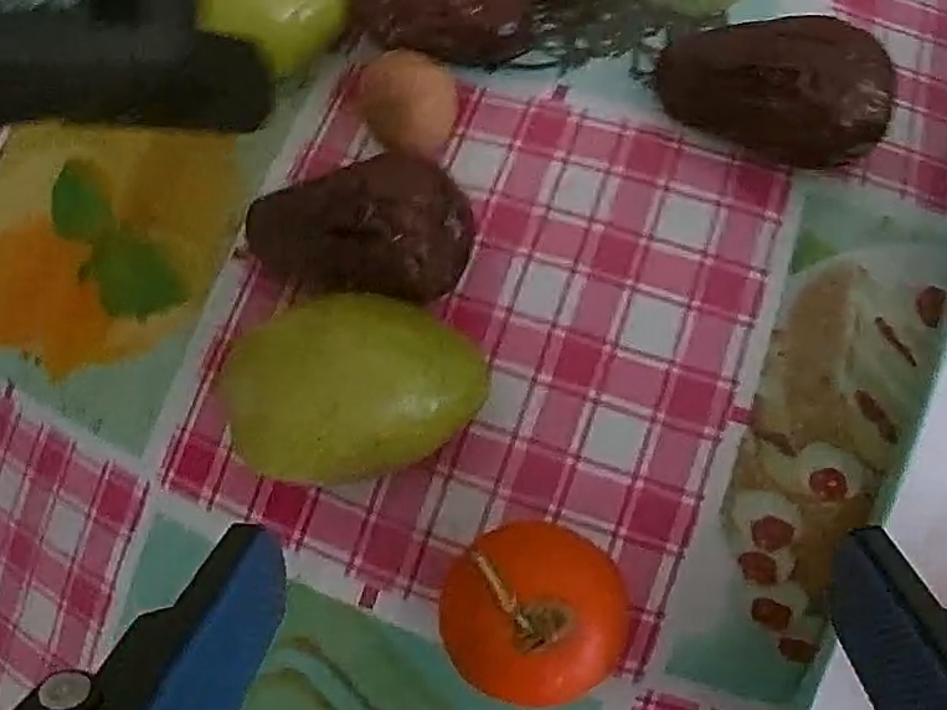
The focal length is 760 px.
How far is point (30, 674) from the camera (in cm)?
14.9
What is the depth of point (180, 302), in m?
0.18
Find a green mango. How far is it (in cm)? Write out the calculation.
Location: (350, 385)
Edges: (321, 297), (384, 472)
Apparent size = sqrt((384 - 321)^2 + (472 - 297)^2) = 186 px
True size ≈ 3.5 cm
Distance = focal length * true size / apparent size = 760 * 3.5 / 186 = 14.3 cm
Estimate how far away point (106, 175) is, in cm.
19.3
